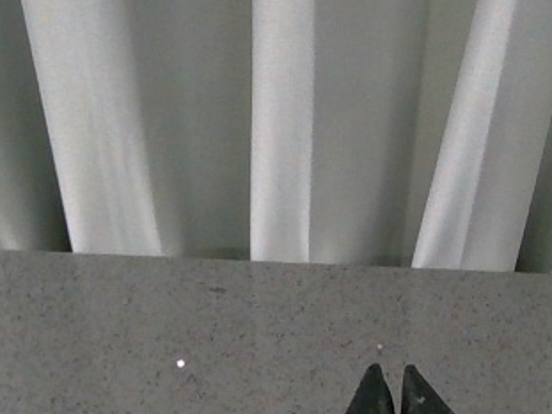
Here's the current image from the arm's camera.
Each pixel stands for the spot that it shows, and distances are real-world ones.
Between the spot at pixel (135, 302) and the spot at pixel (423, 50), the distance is 11 in.
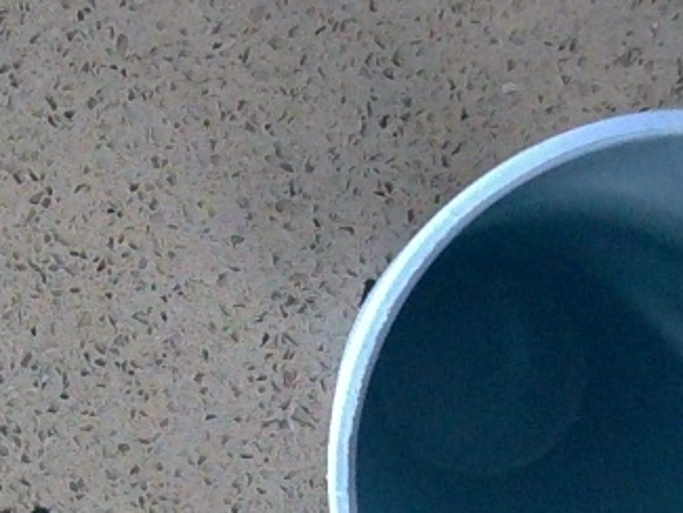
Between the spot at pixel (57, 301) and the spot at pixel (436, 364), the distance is 3 in.
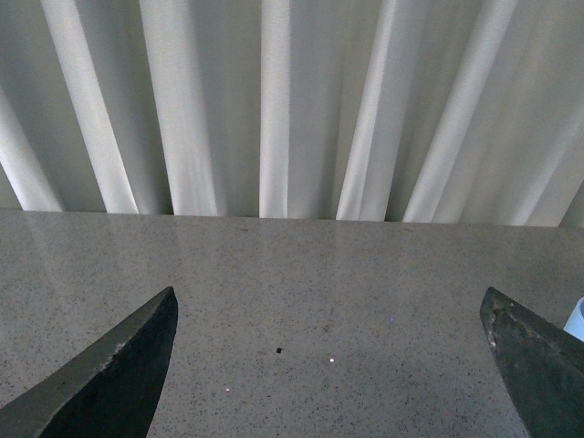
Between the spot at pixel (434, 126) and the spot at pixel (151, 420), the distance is 23 in.
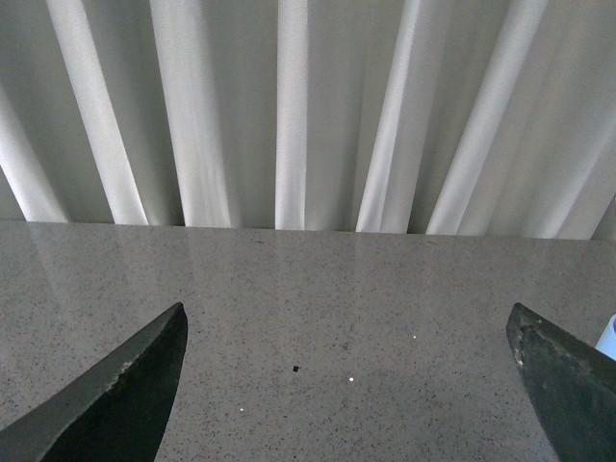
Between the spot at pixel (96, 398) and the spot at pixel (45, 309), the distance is 20 in.
